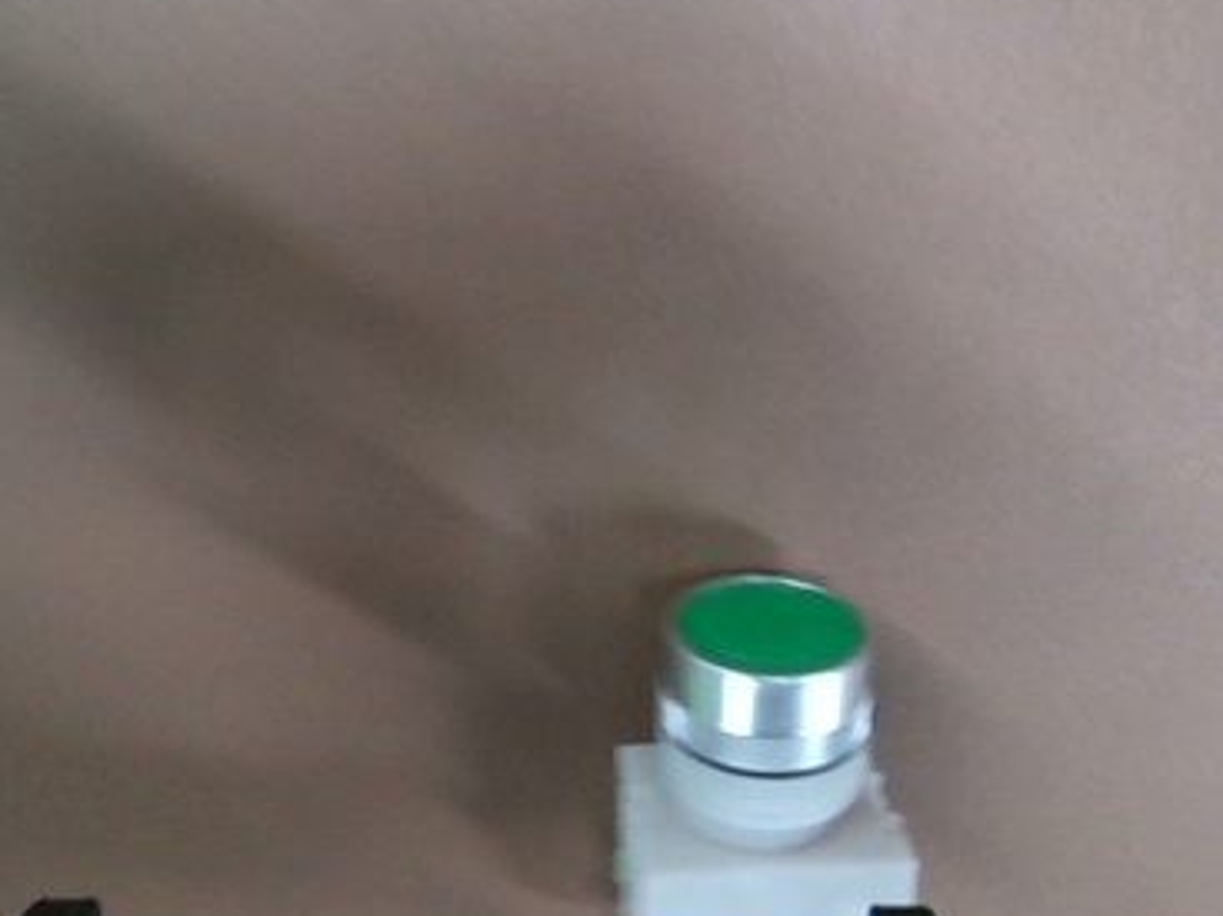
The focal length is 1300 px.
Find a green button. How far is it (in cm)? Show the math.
Location: (754, 621)
Opposite edges: (678, 626), (861, 626)
Size in the image = 861 − 678 = 183 px
True size ≈ 2.5 cm
Depth = focal length × true size / size in the image = 1300 × 2.5 / 183 = 17.8 cm
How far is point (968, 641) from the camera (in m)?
0.185
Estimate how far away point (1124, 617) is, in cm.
18.5
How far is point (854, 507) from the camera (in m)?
0.176
